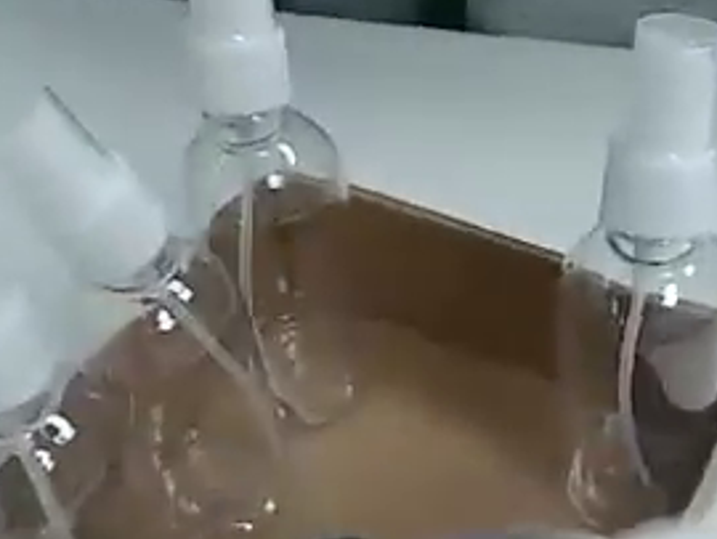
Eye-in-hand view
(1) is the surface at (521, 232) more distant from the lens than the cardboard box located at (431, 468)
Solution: Yes.
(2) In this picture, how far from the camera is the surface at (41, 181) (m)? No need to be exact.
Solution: Roughly 0.25m.
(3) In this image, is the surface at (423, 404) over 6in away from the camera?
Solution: Yes.
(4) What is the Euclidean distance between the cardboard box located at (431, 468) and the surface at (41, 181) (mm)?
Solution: Roughly 155mm.
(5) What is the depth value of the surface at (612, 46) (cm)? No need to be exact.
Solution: Roughly 50cm.
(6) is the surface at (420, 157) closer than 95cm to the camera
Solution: Yes.
